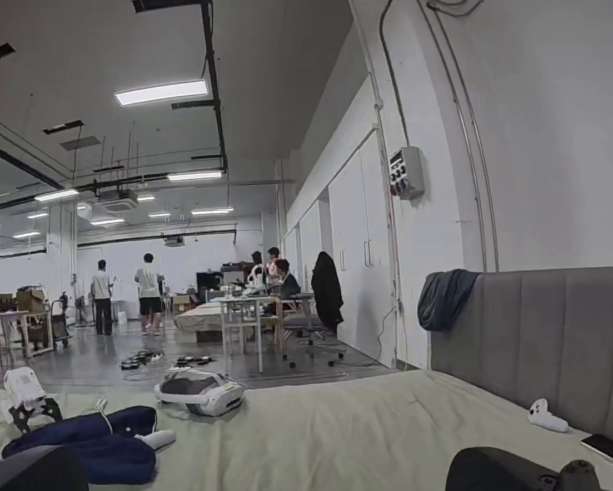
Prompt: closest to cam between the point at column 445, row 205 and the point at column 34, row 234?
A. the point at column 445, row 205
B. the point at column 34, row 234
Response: A.

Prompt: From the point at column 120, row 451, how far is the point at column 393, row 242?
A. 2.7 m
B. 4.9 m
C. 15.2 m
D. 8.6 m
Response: A.

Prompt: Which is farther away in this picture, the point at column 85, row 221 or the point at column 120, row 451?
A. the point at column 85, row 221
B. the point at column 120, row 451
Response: A.

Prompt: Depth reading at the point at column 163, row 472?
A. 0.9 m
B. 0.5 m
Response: B.

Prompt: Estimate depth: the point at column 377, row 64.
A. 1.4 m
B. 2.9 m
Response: B.

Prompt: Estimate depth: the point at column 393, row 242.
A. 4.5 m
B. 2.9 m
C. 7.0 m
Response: B.

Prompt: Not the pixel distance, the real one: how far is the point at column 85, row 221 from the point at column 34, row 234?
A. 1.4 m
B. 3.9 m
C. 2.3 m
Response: A.

